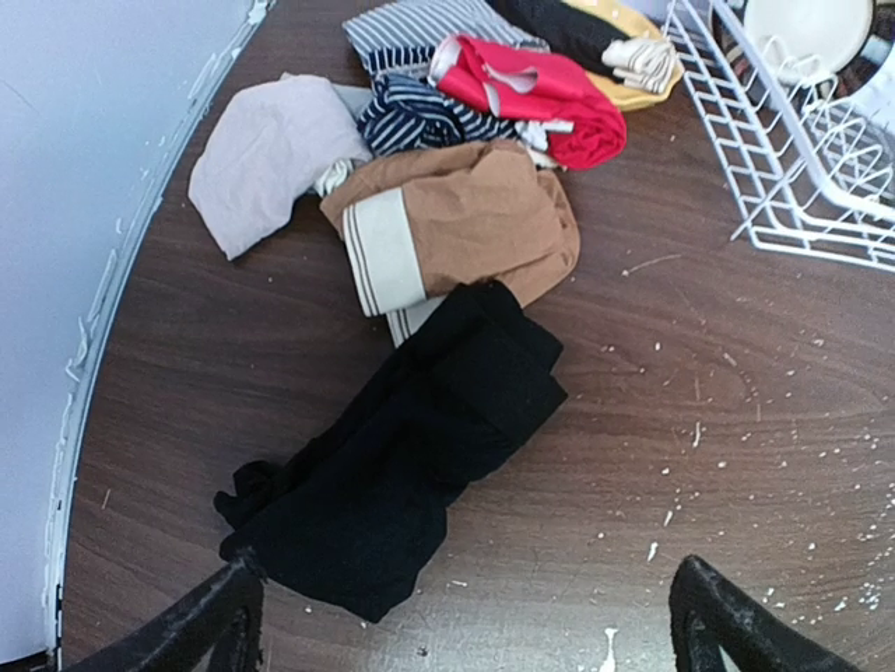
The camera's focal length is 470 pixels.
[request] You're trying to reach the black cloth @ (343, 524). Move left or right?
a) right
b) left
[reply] b
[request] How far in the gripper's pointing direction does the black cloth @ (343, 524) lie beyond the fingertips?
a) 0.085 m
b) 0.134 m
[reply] a
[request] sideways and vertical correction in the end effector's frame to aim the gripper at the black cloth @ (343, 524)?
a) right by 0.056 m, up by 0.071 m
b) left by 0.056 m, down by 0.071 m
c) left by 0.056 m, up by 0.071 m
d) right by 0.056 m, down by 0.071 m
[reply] b
